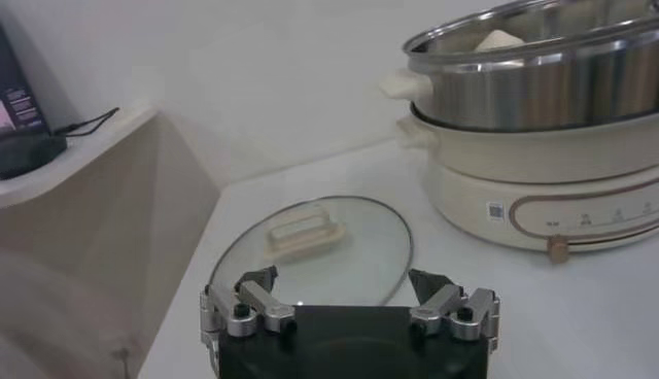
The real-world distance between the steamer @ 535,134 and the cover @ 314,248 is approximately 28.2 cm.
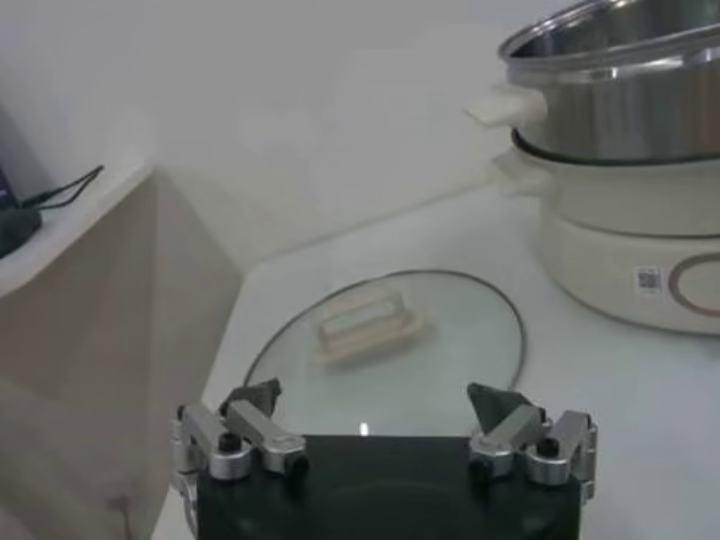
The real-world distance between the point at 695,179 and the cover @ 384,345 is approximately 27.4 cm.
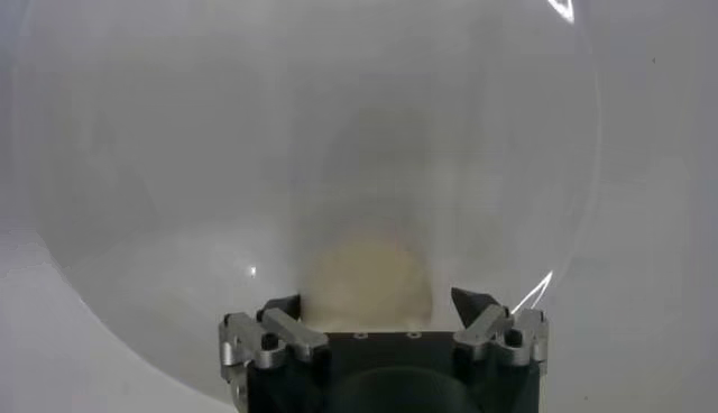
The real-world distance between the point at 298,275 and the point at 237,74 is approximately 12.1 cm.
